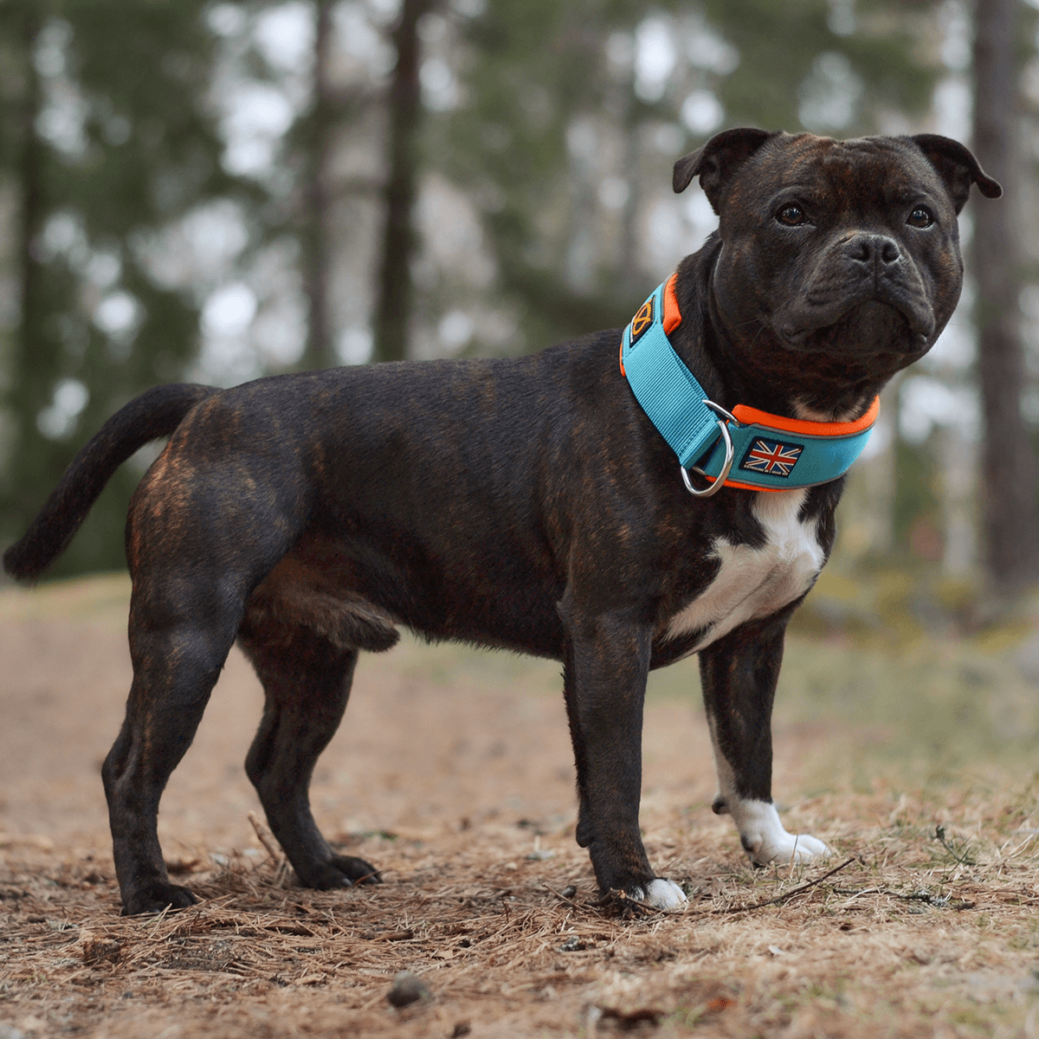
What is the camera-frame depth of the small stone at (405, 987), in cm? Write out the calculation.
Edges: (386, 999), (426, 983)
True size across the line of sight ≈ 9.1 cm
Apparent size = sqrt((426 - 386)^2 + (999 - 983)^2) = 43 px
Focal length ≈ 1120 px
Distance = focal length * true size / apparent size = 1120 * 9.1 / 43 = 237.0 cm
